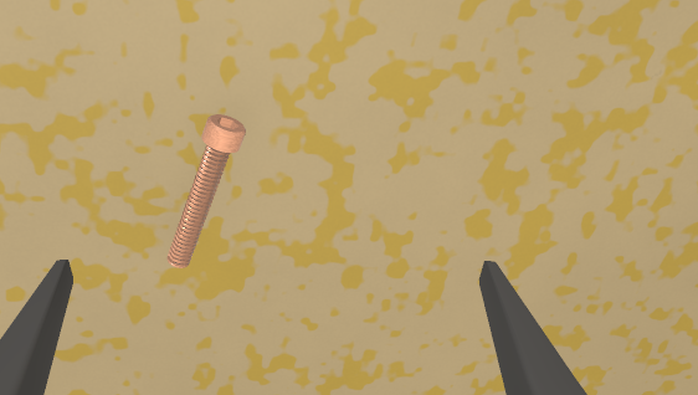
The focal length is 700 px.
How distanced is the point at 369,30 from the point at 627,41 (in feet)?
0.209

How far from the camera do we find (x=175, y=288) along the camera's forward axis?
185 mm

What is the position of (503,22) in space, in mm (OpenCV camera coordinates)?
(36, -40, 162)

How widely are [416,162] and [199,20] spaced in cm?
6.5

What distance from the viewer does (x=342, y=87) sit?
0.163 meters

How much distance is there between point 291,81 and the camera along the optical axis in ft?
0.524

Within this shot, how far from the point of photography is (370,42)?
0.520 feet

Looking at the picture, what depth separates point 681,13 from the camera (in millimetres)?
170

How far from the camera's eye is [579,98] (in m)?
0.177

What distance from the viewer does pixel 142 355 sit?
19.5 cm

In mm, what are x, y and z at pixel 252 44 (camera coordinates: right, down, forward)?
(-22, -34, 153)

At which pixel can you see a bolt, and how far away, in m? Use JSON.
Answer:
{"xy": [205, 184], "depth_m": 0.161}

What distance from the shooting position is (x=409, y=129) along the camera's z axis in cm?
17.2

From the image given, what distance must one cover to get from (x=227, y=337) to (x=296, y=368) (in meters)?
0.024
